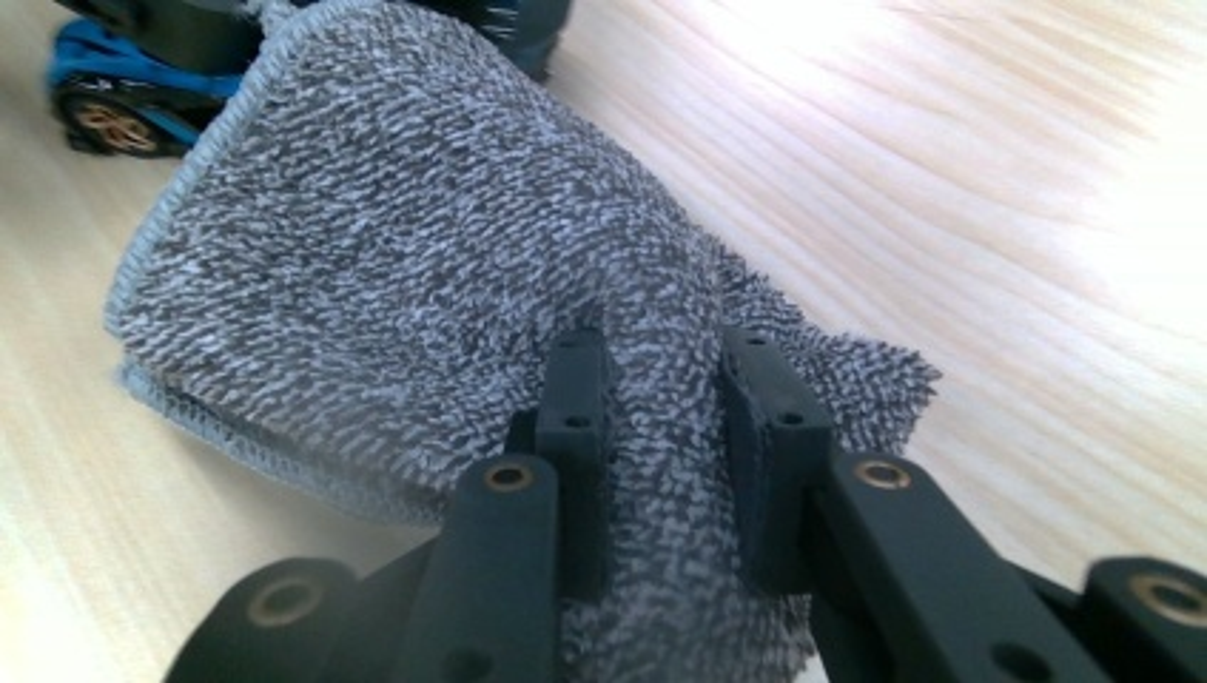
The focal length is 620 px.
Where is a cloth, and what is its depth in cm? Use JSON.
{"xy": [397, 257], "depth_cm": 9.0}
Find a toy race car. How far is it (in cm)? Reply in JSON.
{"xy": [109, 120], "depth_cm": 16.4}
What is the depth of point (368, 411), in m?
0.083
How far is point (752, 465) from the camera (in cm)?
7.4
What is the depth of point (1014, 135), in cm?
16.6
